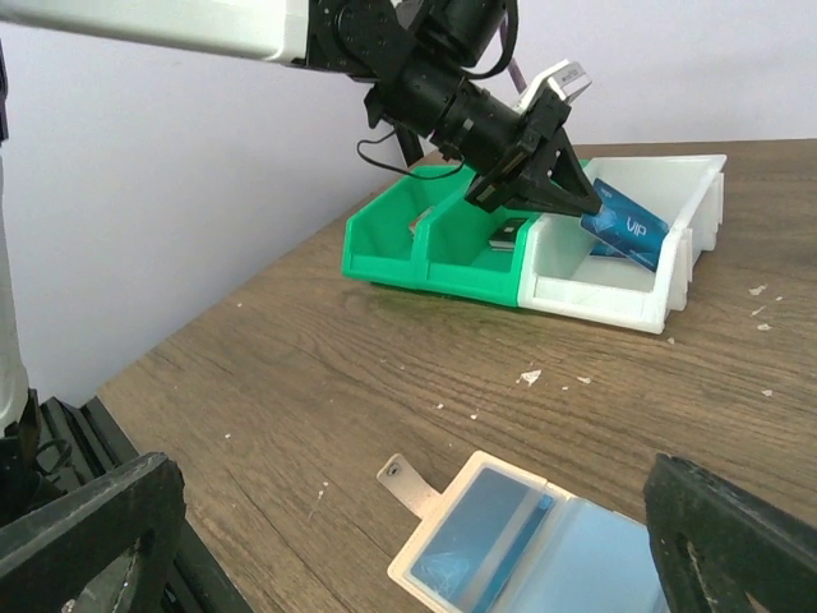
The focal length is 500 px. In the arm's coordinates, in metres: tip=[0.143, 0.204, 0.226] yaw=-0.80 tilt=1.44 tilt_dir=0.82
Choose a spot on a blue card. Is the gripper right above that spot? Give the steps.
Blue card: at (485, 537)
Spot straight below the gripper: below the picture
Error right in the picture ≈ -0.026 m
Error up in the picture ≈ 0.117 m
Picture right, in the arm's axes = (cos(yaw), sin(yaw)) = (cos(-0.80), sin(-0.80)) = (0.697, -0.717)
Picture up, in the arm's axes = (-sin(yaw), cos(yaw)) = (0.717, 0.697)
Move = error right × picture right + error up × picture up = -0.026 × (0.697, -0.717) + 0.117 × (0.717, 0.697) = (0.066, 0.100) m
New position = tip + move = (0.143, 0.204) + (0.066, 0.100) = (0.209, 0.304) m
Distance to move = √(0.066² + 0.100²) = 0.120 m
Lined up (within 0.02 m)? 0.120 ≥ 0.02, so no
